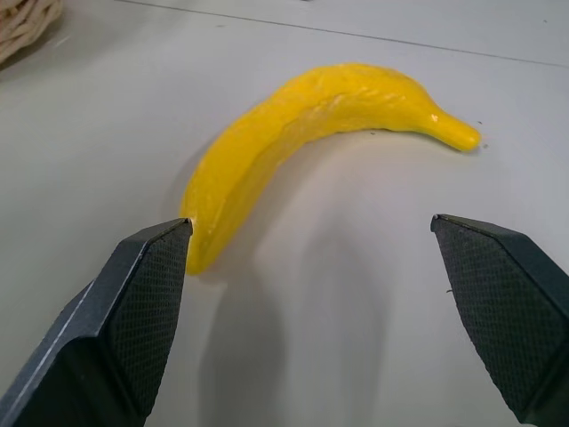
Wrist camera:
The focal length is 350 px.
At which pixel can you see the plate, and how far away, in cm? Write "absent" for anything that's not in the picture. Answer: absent
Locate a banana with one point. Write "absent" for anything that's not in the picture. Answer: column 303, row 133
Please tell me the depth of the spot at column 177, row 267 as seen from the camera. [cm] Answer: About 8.8 centimetres.
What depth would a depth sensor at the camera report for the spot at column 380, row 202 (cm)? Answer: About 15.2 centimetres.
